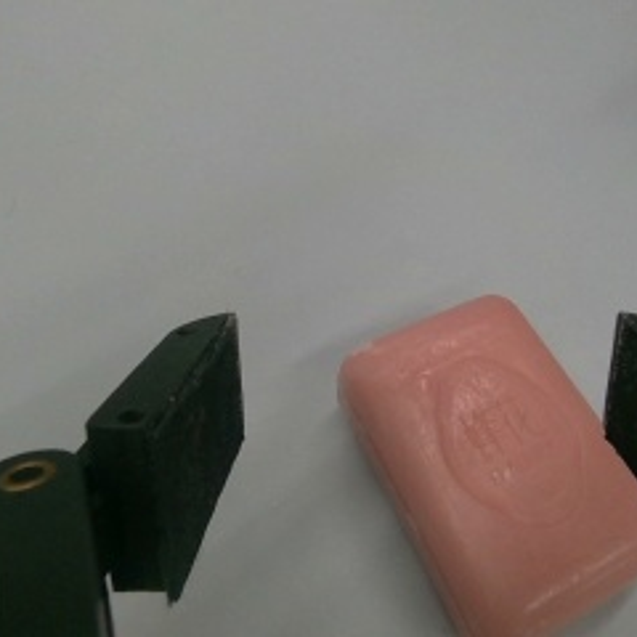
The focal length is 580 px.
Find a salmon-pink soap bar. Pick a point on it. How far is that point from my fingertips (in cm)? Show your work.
Where the fingertips would meet: pixel (413, 357), depth ≈ 11.4 cm
Salmon-pink soap bar: pixel (534, 521), depth ≈ 12.3 cm
Forward = object depth − fingertip depth = 12.3 − 11.4 = 0.9 cm
Right of the fingertips ≈ 2.7 cm
Down from the fingertips ≈ 3.6 cm
Straight-line distance = √(forward² + right² + down²) = √(0.9² + 2.7² + 3.6²) = 4.6 cm
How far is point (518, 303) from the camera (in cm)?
18.7
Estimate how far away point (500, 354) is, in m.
0.143
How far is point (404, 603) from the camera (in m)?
0.139
